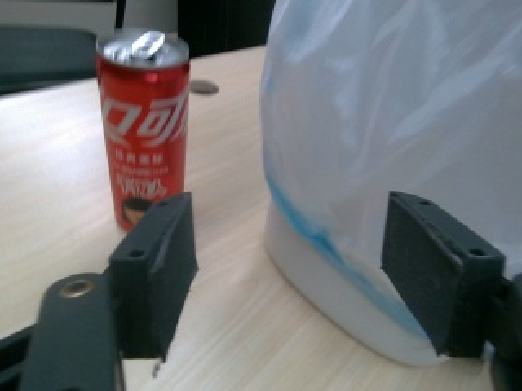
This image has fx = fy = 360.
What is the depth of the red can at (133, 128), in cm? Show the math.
True span ≈ 5.2 cm
Edge pixels: (104, 130), (186, 126)
Span in the image = √((186 − 104)² + (130 − 126)²) = 82 px
Distance from the camera = focal length × true span / span in the image = 360 × 5.2 / 82 = 22.8 cm
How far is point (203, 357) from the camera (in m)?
0.228
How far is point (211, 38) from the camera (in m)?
1.547
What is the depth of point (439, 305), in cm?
7.6
